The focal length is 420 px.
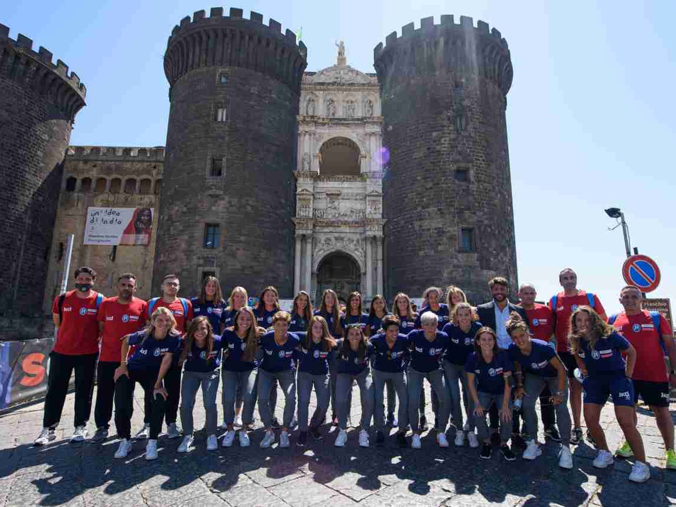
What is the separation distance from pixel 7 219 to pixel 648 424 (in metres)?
25.9

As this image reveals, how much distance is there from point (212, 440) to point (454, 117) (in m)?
19.2

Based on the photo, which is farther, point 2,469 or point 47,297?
point 47,297

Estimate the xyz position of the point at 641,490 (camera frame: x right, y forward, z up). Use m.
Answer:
(2.76, 3.69, -2.15)

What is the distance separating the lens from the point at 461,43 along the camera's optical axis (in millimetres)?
21228

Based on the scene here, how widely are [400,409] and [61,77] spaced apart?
2715cm

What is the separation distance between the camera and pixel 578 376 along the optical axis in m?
5.45

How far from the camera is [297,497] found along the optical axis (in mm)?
3647

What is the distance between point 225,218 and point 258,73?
816 centimetres

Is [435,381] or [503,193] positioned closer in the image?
[435,381]

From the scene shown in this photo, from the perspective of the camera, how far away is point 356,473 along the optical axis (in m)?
4.19

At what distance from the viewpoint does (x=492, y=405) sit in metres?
4.93

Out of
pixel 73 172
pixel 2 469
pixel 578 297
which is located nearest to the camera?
pixel 2 469

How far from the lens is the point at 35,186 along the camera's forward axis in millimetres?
22387

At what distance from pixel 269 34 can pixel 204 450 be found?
72.7 feet

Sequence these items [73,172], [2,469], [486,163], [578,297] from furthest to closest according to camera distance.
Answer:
[73,172], [486,163], [578,297], [2,469]

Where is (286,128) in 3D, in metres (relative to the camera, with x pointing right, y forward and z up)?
(-2.72, 22.19, 6.65)

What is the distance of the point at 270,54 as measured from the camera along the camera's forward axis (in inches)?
875

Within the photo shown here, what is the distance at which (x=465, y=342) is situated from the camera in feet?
17.6

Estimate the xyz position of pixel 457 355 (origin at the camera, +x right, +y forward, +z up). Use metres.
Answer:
(1.56, 5.38, -1.33)

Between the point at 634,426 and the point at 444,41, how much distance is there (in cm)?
2144

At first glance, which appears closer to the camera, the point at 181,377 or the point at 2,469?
the point at 2,469

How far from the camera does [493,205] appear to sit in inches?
777
